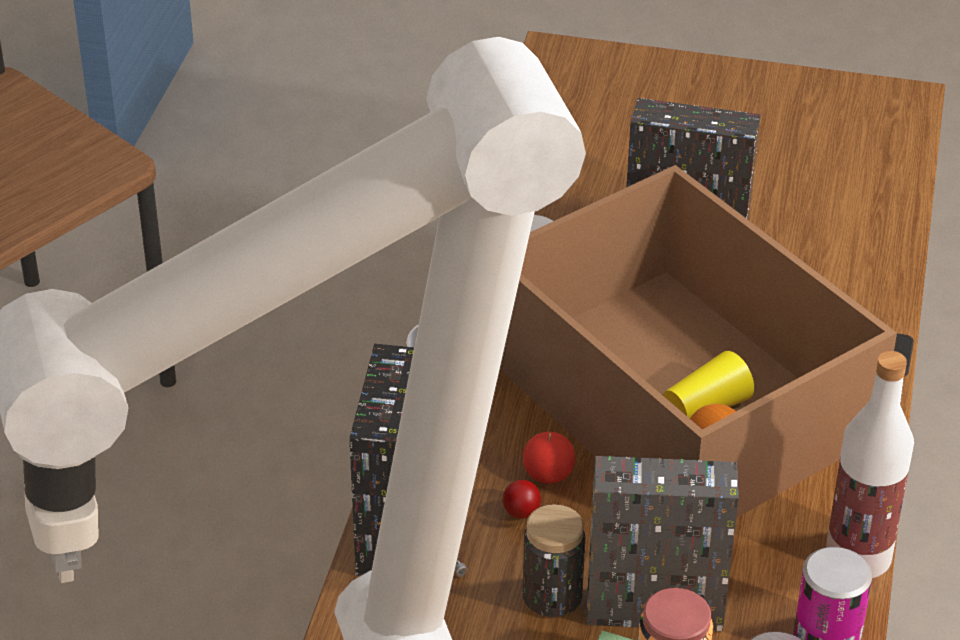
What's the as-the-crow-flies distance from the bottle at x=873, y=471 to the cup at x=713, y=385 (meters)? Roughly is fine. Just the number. 0.3
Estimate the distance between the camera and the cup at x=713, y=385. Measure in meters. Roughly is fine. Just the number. 2.6
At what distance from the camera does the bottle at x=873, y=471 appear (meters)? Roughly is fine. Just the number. 2.4
